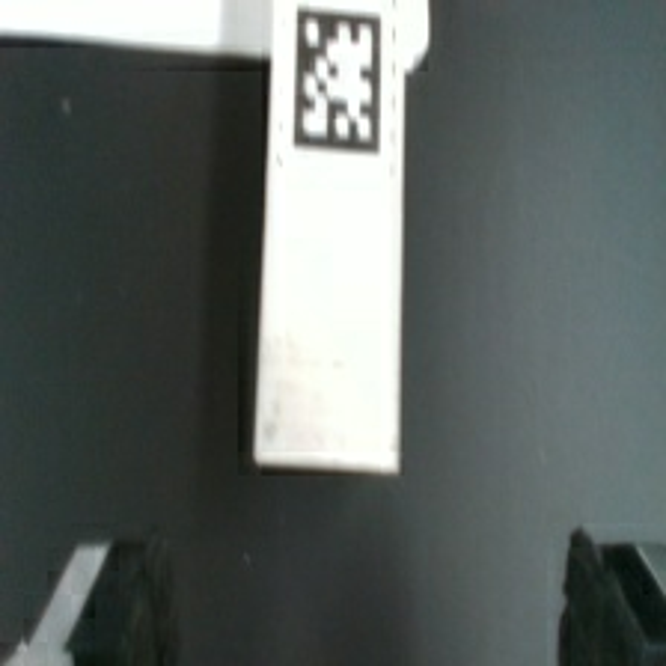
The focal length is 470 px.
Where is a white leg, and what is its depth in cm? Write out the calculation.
Position in the image: (334, 269)
Opposite edges: (265, 230), (399, 236)
Size in pixels = √((399 − 265)² + (236 − 230)²) = 134 px
True size ≈ 2.9 cm
Distance from the camera = focal length × true size ÷ size in pixels = 470 × 2.9 ÷ 134 = 10.2 cm
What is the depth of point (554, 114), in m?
0.143
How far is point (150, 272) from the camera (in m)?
0.130
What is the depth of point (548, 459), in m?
0.133
